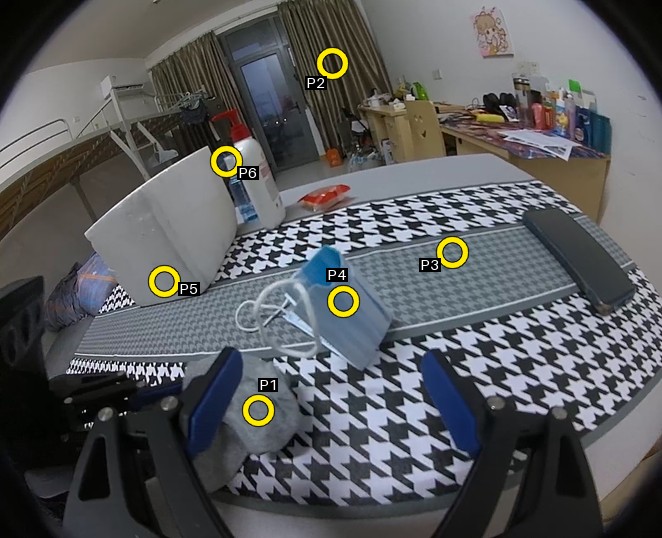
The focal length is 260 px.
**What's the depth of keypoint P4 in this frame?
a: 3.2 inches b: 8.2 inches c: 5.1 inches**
c

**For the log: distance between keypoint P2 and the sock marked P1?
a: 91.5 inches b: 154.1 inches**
b

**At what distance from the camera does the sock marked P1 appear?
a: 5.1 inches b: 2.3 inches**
a

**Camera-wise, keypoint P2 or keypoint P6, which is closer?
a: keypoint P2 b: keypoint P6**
b

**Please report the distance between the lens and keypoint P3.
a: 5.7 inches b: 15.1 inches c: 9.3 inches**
c

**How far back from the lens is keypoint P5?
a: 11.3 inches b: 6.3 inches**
a

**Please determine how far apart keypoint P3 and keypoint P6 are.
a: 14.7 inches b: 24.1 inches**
a

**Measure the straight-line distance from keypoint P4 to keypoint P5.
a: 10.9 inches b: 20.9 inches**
a

